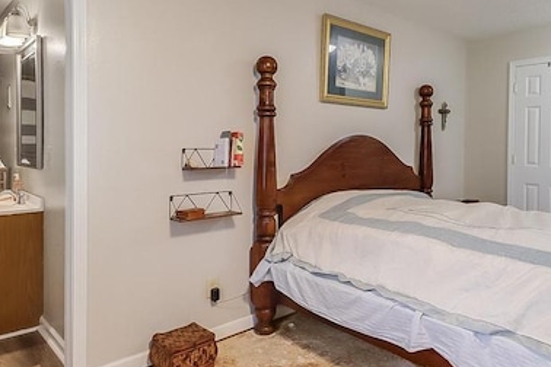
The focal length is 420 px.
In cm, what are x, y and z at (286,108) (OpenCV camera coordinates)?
(9, -52, 289)

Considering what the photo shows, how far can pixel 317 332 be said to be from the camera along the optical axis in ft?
8.98

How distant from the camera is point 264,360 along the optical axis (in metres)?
2.41

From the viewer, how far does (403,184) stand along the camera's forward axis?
353 centimetres

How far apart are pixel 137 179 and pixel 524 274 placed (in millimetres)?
1912

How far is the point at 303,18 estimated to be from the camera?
294cm

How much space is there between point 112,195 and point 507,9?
10.7 ft

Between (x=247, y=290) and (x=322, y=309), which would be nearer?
(x=322, y=309)

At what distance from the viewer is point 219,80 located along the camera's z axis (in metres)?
2.60

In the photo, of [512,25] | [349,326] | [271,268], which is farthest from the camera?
[512,25]

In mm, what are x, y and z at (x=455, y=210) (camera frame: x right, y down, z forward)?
(1072, 160, 2358)

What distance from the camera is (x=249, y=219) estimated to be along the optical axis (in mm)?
2799

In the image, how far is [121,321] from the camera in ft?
7.75

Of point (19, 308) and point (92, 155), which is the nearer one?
point (92, 155)

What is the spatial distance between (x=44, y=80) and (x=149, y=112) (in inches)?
41.9

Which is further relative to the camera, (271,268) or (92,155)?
(271,268)

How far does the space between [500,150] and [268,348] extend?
3052 mm

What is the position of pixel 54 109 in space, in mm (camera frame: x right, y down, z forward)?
(-1334, -461, 2775)

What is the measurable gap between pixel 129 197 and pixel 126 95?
53cm

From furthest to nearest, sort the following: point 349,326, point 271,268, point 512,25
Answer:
point 512,25
point 271,268
point 349,326

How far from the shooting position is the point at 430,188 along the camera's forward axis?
3775mm

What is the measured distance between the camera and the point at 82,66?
214cm

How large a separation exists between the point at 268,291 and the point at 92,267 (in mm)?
1029
